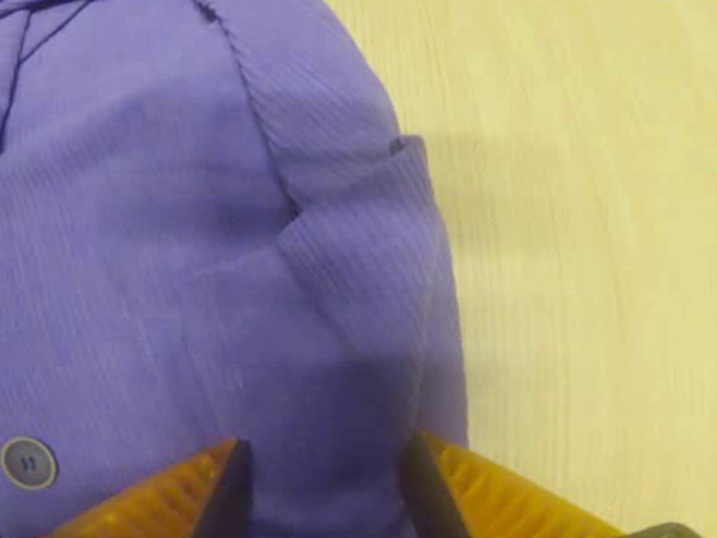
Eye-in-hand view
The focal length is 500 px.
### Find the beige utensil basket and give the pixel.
I can't answer that: there isn't a beige utensil basket in the photo.

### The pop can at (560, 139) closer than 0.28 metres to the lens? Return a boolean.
This image doesn't seem to have a pop can in it.

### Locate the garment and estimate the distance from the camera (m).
(103, 218), 0.147 metres

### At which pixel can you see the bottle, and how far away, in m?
This photo doesn't show any bottle.

